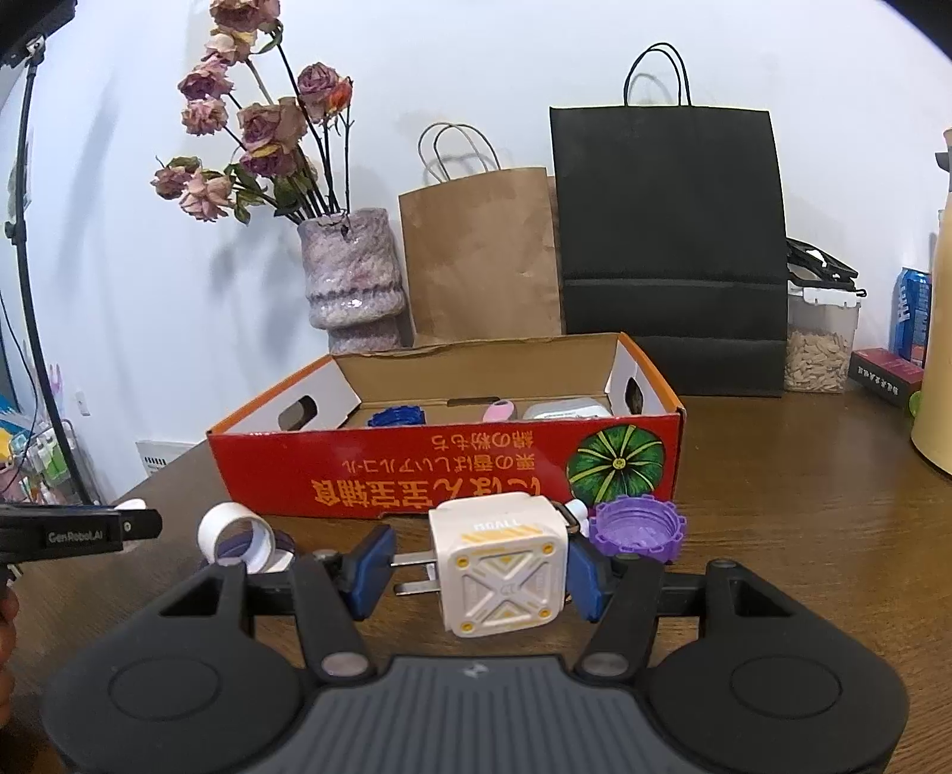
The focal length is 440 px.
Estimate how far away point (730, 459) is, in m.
0.32
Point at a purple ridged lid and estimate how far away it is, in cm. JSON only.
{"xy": [642, 525], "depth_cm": 22.8}
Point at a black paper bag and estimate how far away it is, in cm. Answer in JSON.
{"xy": [672, 229], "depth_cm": 40.0}
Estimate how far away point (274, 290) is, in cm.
69.7
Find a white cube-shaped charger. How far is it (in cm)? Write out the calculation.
Location: (500, 546)
Edge pixels: (437, 572), (566, 554)
Size in pixels = sqrt((566 - 437)^2 + (572 - 554)^2) = 130 px
Real size ≈ 3.7 cm
Depth = focal length * real size / size in pixels = 440 * 3.7 / 130 = 12.5 cm
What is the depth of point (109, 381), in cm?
97.8
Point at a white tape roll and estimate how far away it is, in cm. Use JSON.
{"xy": [226, 514], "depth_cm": 22.8}
